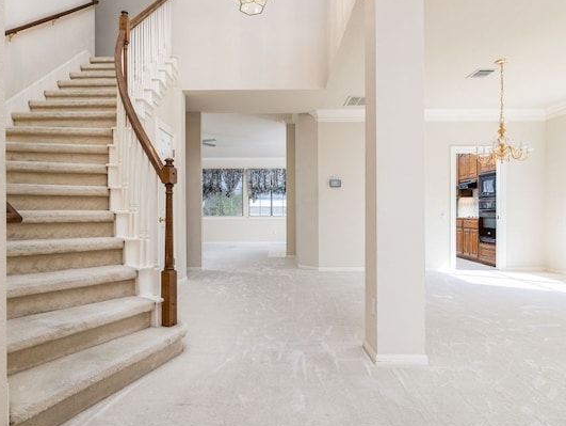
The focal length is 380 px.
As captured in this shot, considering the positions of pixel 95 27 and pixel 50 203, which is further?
pixel 95 27

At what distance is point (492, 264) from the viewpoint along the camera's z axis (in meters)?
7.39

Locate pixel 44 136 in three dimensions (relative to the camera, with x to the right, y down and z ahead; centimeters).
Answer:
(-224, -72, 353)

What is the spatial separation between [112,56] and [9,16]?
69.3 inches

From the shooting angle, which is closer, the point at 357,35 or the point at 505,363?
the point at 505,363

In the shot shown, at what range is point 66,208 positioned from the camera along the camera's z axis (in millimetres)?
2990

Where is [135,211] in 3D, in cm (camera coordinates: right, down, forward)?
(-112, -1, 288)

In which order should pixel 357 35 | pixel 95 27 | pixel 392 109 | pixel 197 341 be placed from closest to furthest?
pixel 392 109, pixel 197 341, pixel 357 35, pixel 95 27

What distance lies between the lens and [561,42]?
13.0ft

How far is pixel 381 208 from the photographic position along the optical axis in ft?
8.07

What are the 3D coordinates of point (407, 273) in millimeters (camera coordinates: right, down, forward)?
(800, 392, 2457)

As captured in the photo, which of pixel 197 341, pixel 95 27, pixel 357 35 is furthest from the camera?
pixel 95 27

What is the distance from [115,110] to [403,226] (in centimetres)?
306

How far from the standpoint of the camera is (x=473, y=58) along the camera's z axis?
14.2ft

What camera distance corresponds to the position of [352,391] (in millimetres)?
2119

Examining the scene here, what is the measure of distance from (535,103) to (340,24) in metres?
4.10

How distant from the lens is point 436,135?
662cm

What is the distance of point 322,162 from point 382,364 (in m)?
4.47

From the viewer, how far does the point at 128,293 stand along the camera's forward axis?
2700 mm

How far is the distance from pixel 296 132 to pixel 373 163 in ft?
14.6

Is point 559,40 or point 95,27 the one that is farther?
point 95,27

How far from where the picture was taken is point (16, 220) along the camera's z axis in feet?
5.89

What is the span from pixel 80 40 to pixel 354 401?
6082mm
